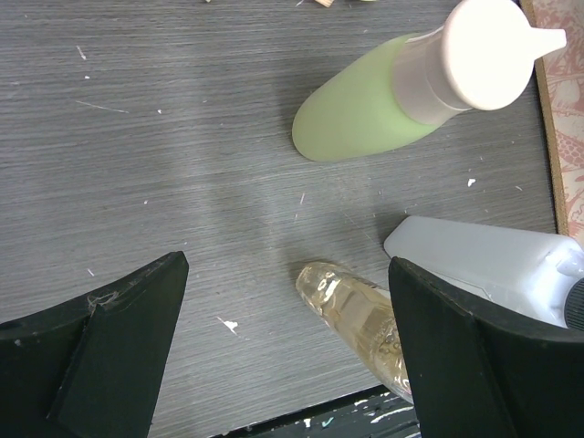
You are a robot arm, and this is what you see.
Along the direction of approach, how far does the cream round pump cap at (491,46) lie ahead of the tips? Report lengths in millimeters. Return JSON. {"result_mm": 70}
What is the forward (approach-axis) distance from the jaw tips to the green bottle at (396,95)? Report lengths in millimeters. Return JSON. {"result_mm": 84}
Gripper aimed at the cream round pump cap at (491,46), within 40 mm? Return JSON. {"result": false}
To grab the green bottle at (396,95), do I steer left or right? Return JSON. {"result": "right"}
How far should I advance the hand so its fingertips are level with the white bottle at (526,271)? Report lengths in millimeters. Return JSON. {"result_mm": 25}
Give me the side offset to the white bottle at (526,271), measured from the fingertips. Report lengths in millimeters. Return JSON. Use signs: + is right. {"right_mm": 136}
